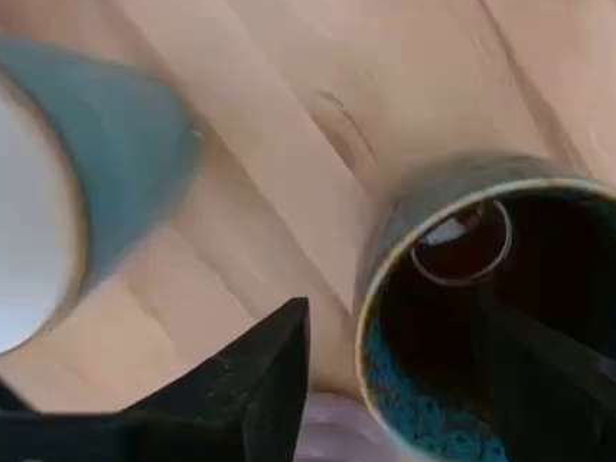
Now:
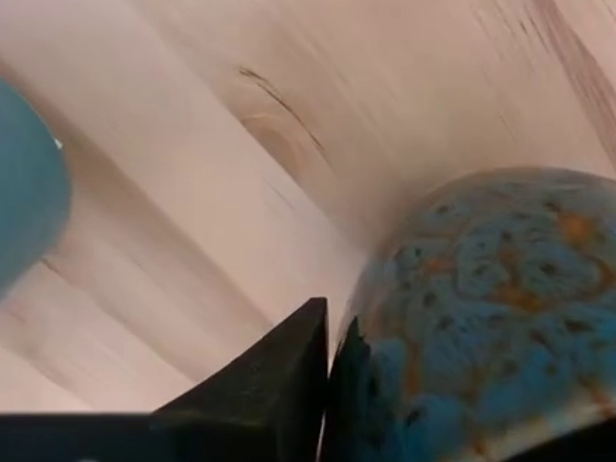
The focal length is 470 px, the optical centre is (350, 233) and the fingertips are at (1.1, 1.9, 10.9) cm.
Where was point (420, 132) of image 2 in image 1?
[433, 138]
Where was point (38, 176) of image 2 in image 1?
[175, 155]
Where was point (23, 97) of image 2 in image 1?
[180, 103]
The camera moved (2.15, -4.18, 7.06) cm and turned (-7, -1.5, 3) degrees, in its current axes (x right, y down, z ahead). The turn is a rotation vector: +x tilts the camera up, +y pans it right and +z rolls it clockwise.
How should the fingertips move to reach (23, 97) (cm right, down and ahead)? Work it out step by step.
In image 1: (180, 103)
Lens distortion: small
Without the rotation = (180, 103) rotated by (7, 1.5, -3) degrees = (179, 50)
Shift in x = 179 - 23 = 156 px
Pixels from centre = 179 - 350 = -171 px
Depth = (focal length * move right - pixels from centre * move ahead) / shift = (470 * 2.15 - (-171) * 7.06) / 156 = (1010.5 - (-1207.26)) / 156 = 2217.76 / 156 = 14.2 cm
Right of the camera: about -10.0 cm
Down from the camera: about -4.2 cm
Offset = (right, down, depth) - fingertips = (-10.0, -4.2, 14.2) - (1.1, 1.9, 10.9) = (-11.1, -6.1, 3.3) cm
Would the fingertips close on that exact spot? no
